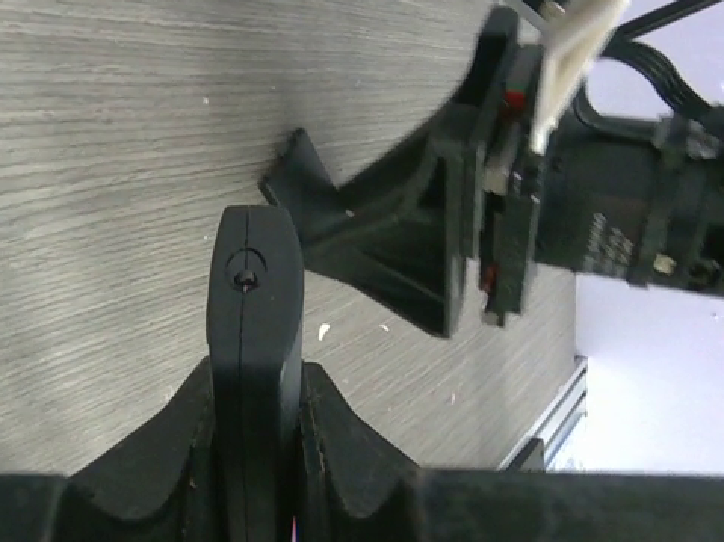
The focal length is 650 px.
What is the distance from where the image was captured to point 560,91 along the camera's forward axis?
0.691ft

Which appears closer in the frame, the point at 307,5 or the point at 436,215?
the point at 436,215

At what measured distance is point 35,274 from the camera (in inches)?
7.41

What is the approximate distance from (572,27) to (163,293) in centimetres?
15.7

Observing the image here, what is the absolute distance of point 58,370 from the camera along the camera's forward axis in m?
0.196

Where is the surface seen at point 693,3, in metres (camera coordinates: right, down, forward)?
(0.217, -0.178, 0.474)

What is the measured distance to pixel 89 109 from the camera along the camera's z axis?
204 millimetres

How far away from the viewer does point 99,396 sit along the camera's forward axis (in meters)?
0.211

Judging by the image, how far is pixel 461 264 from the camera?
9.63 inches

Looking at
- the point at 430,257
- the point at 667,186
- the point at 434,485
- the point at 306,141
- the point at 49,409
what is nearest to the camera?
the point at 434,485

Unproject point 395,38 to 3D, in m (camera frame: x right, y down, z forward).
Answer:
(0.017, -0.132, 0.381)

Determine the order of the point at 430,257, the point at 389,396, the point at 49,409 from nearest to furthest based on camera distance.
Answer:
1. the point at 49,409
2. the point at 430,257
3. the point at 389,396

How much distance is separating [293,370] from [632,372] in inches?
31.47

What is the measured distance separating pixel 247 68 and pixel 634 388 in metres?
0.695

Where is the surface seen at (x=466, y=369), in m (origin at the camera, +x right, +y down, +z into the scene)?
(0.076, 0.074, 0.502)

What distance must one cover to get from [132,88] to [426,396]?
0.294 metres

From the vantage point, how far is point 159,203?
231mm

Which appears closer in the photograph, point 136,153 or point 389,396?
point 136,153

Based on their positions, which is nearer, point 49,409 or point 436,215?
point 49,409

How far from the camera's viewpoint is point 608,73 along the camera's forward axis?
0.734m

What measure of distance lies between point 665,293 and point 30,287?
731 mm

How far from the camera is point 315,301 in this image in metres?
0.322

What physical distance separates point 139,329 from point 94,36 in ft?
0.329
